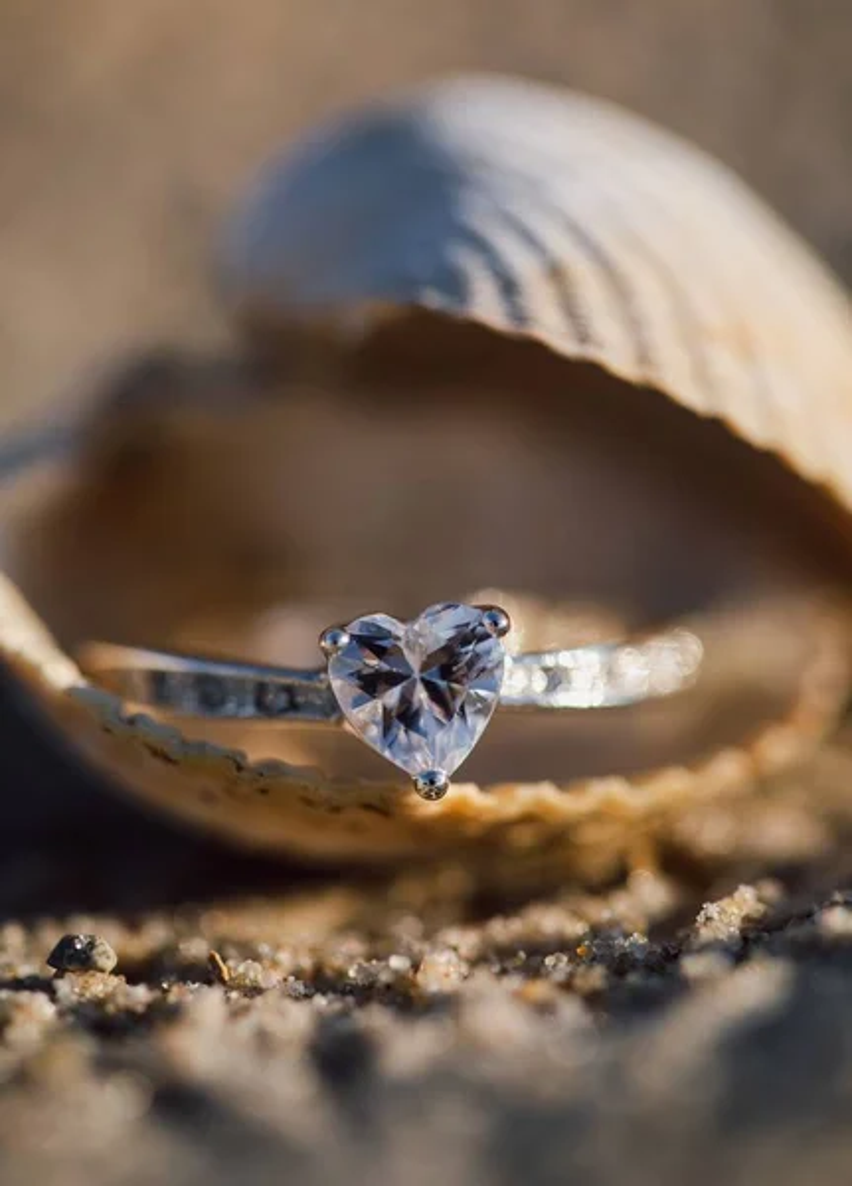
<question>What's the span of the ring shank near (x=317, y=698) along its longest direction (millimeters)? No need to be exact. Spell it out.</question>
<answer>twenty millimetres</answer>
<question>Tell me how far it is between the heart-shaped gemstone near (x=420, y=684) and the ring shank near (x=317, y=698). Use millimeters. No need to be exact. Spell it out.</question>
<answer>four millimetres</answer>
